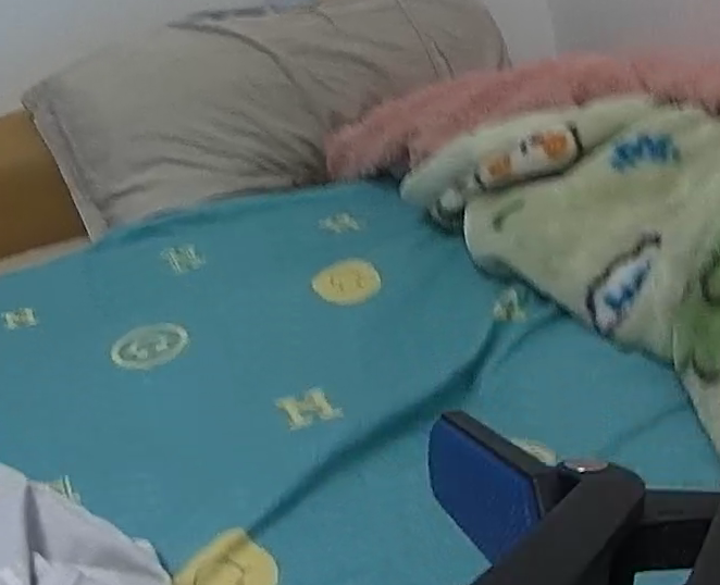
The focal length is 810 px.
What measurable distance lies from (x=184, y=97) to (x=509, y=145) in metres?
0.499

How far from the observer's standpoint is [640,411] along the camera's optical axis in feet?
1.732

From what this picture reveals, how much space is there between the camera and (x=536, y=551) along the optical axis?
0.259 ft

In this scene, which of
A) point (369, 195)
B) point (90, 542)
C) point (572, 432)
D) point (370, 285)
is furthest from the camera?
point (369, 195)

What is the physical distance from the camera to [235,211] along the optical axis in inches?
39.26

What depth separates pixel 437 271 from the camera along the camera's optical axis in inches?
30.99

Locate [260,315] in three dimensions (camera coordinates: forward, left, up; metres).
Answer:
(0.757, 0.093, -0.022)

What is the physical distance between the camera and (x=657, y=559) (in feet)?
0.308

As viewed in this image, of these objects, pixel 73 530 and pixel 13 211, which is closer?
pixel 73 530

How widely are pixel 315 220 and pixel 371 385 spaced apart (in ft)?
1.236

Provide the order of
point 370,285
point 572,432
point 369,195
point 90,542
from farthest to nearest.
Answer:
point 369,195 > point 370,285 > point 572,432 > point 90,542

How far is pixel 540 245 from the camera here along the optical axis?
26.41 inches

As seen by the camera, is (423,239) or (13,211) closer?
(423,239)

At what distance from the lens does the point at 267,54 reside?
1075 mm

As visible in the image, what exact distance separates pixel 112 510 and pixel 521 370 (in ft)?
1.038

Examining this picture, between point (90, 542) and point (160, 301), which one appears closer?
point (90, 542)

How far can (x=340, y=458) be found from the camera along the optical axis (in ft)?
1.764

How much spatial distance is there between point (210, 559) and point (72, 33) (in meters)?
0.993

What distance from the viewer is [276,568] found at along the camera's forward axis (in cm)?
44.6

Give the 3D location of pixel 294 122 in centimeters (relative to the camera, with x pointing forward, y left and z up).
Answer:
(107.5, 8.6, 22.9)

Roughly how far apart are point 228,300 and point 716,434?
495 millimetres

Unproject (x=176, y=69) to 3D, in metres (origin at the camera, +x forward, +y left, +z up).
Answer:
(1.065, 0.248, 0.308)

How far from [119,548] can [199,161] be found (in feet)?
2.348
